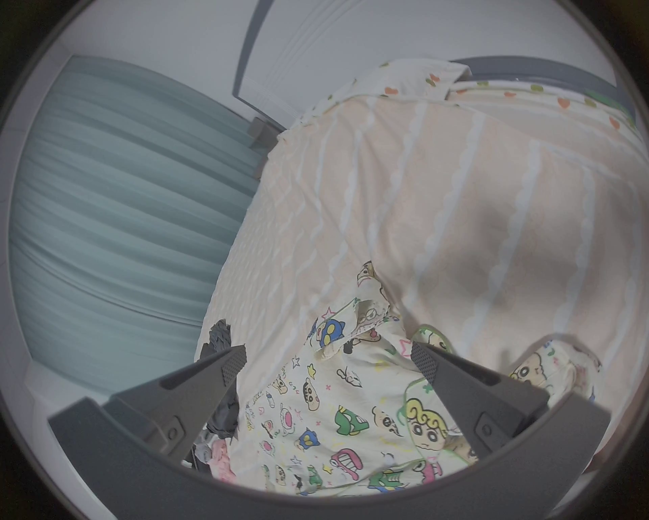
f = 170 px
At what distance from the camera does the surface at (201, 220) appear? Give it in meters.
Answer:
1.150
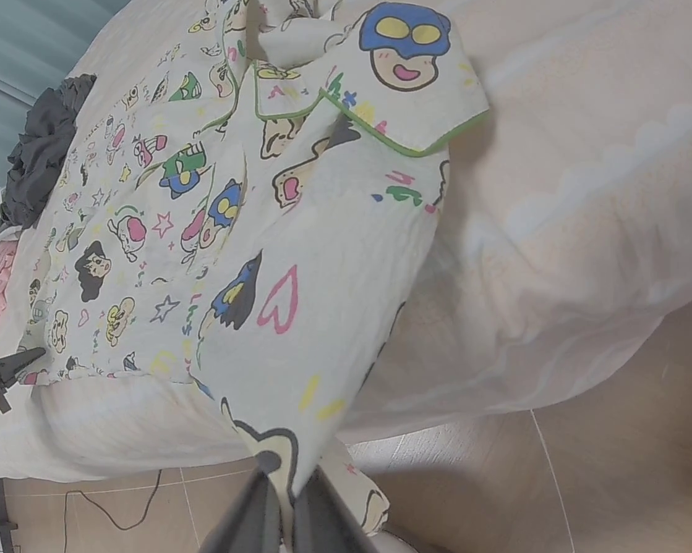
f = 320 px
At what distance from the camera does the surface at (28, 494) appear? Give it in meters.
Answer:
0.954
